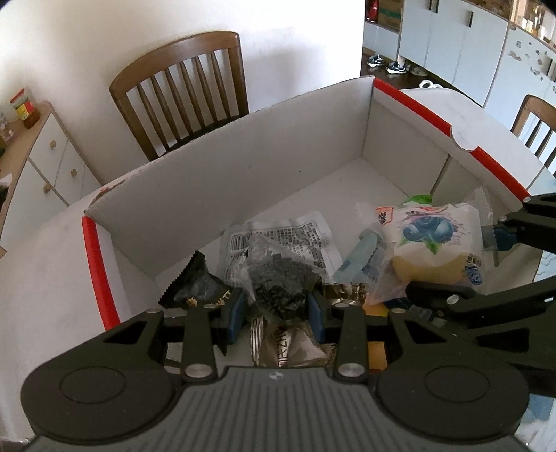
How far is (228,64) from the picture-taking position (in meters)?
0.73

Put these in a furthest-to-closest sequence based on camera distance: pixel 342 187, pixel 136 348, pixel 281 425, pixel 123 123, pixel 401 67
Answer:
1. pixel 401 67
2. pixel 123 123
3. pixel 342 187
4. pixel 136 348
5. pixel 281 425

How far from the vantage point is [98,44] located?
1.603ft

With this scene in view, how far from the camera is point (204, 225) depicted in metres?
0.22

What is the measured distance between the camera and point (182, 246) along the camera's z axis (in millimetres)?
220

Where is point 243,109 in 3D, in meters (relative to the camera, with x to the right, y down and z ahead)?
(-0.121, -0.438, 0.869)

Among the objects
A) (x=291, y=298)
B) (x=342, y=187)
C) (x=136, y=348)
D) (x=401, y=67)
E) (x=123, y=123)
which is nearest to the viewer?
(x=136, y=348)

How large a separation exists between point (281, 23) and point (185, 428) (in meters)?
1.06

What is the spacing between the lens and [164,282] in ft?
0.72

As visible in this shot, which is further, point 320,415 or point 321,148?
point 321,148

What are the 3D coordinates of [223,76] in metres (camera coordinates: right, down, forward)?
(-0.183, -0.522, 0.762)

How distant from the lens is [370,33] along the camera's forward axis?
2.03m

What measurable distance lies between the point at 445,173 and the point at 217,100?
83.5 cm

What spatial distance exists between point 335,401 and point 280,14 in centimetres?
104.4

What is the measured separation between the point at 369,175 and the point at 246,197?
14.2 centimetres

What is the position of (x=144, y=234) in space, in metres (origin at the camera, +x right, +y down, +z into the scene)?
(-0.104, 0.005, 0.184)

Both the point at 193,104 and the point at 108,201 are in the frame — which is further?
the point at 193,104

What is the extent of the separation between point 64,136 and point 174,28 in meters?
0.52

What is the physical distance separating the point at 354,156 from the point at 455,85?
220.7 centimetres

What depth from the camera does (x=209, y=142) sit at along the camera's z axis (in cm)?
17.0

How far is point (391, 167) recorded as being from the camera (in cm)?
25.2

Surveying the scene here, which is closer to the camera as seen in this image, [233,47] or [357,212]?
[357,212]

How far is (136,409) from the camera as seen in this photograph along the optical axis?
1.58 inches
